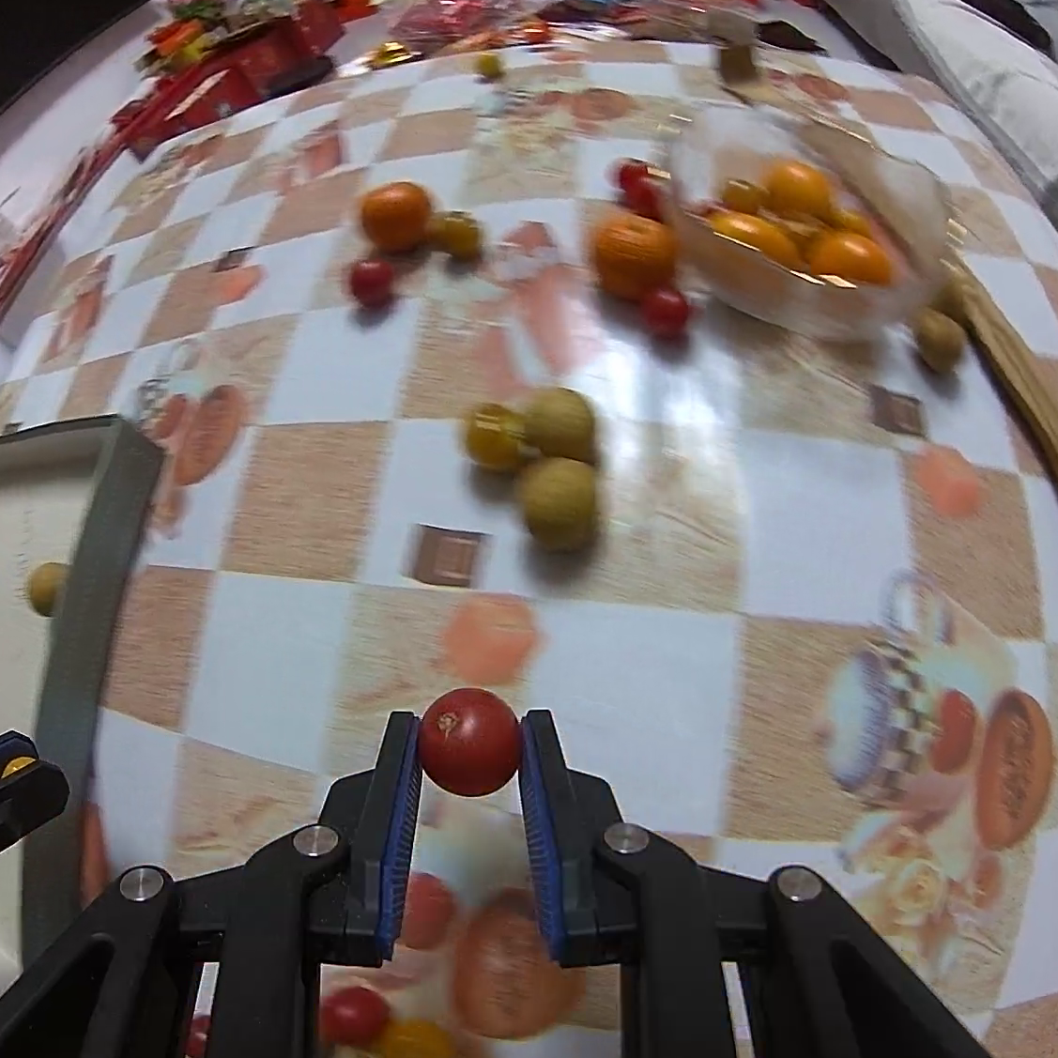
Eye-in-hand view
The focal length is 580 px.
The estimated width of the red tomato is 21 mm.
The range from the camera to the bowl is 164 mm.
